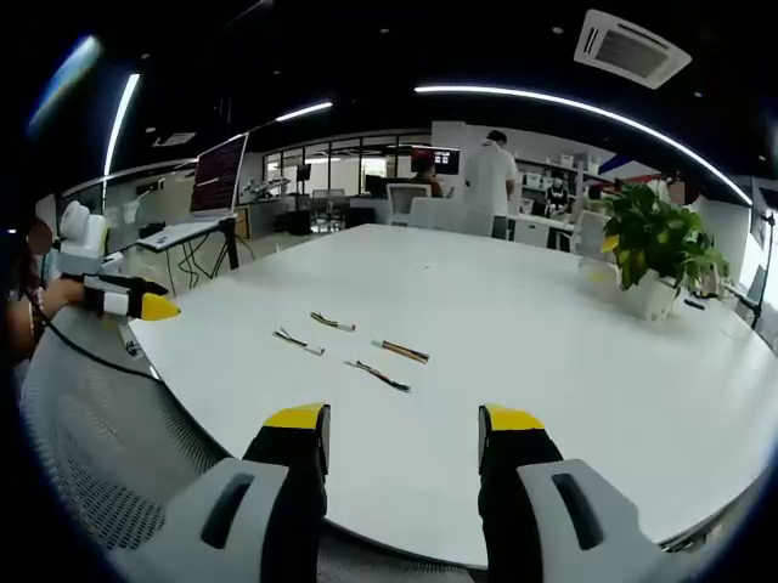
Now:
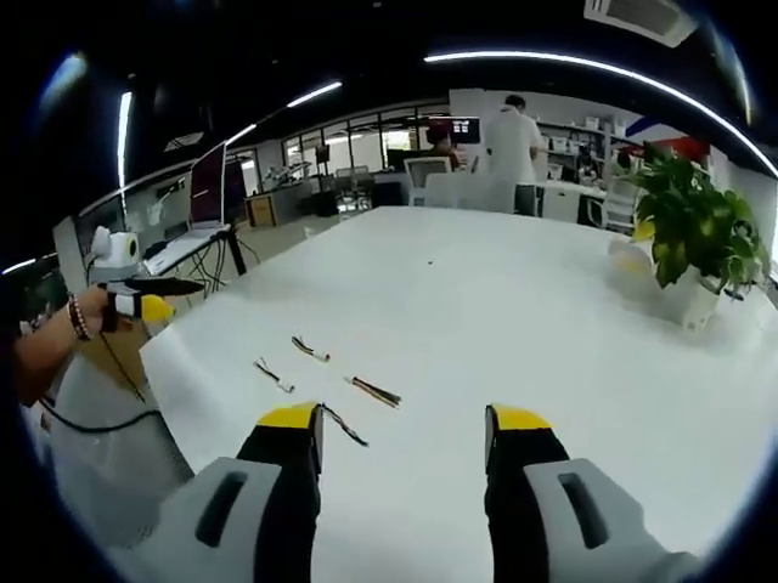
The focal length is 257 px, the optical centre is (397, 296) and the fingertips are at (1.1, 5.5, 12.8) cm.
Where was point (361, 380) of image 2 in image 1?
[391, 343]
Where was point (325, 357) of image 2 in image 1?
[351, 327]
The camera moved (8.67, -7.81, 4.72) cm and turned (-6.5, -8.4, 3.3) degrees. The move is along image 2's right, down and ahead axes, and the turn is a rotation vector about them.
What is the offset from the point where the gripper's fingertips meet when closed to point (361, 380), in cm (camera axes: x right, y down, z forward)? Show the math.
In image 1: (391, 343)
Lens distortion: small
Without the rotation = (391, 343) rotated by (6.5, 8.4, -3.3) degrees = (431, 313)
Disparity in x = 431 - 361 = 70 px
Pixels from centre = 431 - 397 = 34 px
Depth = (focal length * move right - pixels from centre * move ahead) / disparity = (257 * 8.67 - 34 * 4.72) / 70 = (2228.19 - 160.48) / 70 = 2067.71 / 70 = 29.5 cm
Right of the camera: about -4.4 cm
Down from the camera: about 10.1 cm
From the fingertips = (right, down, depth) - fingertips = (-4.4, 10.1, 29.5) - (1.1, 5.5, 12.8) = (-5.5, 4.6, 16.7) cm
Is that point where the fingertips would close? no
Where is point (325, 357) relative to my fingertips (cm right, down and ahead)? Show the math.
In image 1: (351, 327)
Lens distortion: small
Without the rotation = (351, 327) rotated by (6.5, 8.4, -3.3) degrees = (390, 299)
Disparity in x = 390 - 325 = 65 px
Pixels from centre = 390 - 397 = -7 px
Depth = (focal length * move right - pixels from centre * move ahead) / disparity = (257 * 8.67 - (-7) * 4.72) / 65 = (2228.19 - (-33.04)) / 65 = 2261.23 / 65 = 34.8 cm
Right of the camera: about -10.3 cm
Down from the camera: about 8.7 cm
From the fingertips = (right, down, depth) - fingertips = (-10.3, 8.7, 34.8) - (1.1, 5.5, 12.8) = (-11.4, 3.2, 22.0) cm
Is that point where the fingertips would close? no
